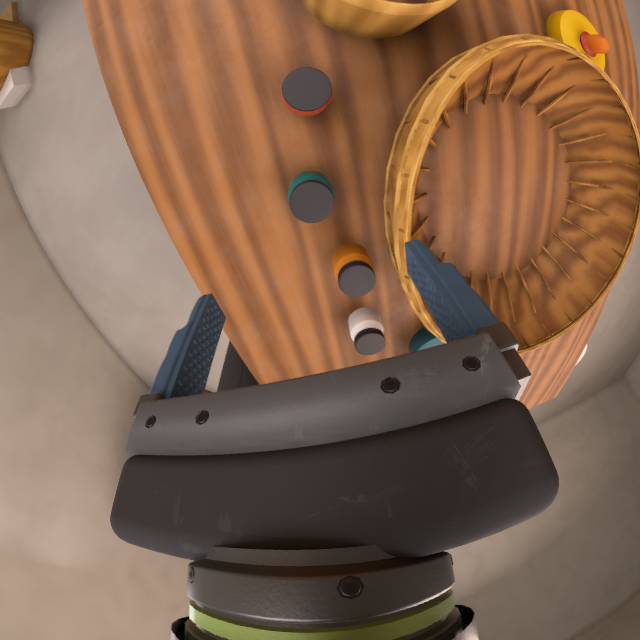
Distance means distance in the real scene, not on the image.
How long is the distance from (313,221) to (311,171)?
7.2 centimetres

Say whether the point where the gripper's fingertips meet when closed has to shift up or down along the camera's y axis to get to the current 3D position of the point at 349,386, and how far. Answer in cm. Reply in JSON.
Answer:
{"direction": "down", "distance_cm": 3.8}

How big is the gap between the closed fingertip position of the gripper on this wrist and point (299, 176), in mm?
209

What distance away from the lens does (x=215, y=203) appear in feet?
1.100

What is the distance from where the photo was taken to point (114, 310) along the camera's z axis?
1325 mm

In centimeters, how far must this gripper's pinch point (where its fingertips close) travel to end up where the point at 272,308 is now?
30.8

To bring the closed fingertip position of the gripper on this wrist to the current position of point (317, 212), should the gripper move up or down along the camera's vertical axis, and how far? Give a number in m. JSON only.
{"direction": "up", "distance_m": 0.098}

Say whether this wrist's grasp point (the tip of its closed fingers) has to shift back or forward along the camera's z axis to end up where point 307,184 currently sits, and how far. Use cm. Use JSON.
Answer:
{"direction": "forward", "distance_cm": 12.1}

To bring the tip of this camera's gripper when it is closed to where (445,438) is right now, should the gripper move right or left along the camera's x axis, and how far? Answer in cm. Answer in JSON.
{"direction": "right", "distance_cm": 3.1}

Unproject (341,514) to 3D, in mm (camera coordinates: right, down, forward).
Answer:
(4, 35, 42)

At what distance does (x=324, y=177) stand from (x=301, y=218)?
6.1 centimetres

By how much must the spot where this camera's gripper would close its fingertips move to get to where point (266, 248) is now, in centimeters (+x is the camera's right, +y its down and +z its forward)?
(-7.0, -8.1, 23.1)

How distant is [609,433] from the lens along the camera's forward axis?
2.129 metres

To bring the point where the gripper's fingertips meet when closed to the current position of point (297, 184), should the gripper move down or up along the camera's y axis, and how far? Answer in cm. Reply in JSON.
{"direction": "up", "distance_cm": 12.9}

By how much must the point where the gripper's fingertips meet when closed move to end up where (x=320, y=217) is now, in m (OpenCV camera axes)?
(0.007, -0.094, 0.146)

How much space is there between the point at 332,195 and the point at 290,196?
46 millimetres

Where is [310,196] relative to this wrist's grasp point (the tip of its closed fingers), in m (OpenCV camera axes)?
(-0.004, -0.113, 0.130)

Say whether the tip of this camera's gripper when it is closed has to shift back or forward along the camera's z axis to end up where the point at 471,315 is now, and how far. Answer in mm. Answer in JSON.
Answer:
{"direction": "back", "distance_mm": 66}

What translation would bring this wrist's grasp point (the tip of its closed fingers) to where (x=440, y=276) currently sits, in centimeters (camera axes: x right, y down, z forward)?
(5.7, 0.3, -4.5)

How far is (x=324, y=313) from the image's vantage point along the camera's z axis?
465 mm
